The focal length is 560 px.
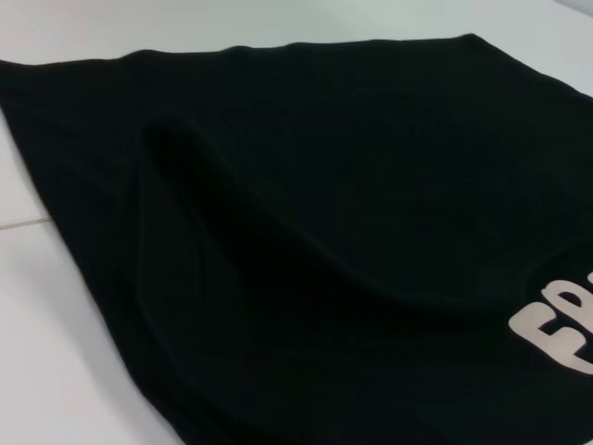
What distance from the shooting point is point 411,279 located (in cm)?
30.4

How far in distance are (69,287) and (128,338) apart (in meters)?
0.04

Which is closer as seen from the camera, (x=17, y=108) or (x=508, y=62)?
(x=17, y=108)

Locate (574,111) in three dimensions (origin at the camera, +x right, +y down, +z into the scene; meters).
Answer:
(0.264, -0.106, 0.530)

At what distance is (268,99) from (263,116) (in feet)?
0.09

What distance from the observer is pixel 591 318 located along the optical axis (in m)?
0.30

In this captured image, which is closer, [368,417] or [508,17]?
[368,417]

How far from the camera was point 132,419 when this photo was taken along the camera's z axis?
0.22 metres

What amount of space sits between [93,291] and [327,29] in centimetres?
44.4

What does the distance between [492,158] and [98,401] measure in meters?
0.33

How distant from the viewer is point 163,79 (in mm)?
444

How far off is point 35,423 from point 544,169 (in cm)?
37.8

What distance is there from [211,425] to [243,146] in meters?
0.21

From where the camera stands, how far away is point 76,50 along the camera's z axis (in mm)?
463

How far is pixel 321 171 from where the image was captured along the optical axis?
14.88 inches

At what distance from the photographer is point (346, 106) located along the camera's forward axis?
464 millimetres

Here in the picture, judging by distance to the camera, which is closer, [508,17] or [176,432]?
[176,432]

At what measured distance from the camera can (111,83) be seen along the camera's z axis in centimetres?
42.2

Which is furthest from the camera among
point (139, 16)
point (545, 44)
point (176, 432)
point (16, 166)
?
point (545, 44)

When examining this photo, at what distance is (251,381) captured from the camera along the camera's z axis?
0.24 metres

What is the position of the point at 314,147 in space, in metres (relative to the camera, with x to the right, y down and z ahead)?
(0.017, -0.055, 0.402)

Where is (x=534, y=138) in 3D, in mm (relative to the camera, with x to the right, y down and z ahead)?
(201, -72, 470)

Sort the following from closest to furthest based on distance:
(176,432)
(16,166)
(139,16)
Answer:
1. (176,432)
2. (16,166)
3. (139,16)
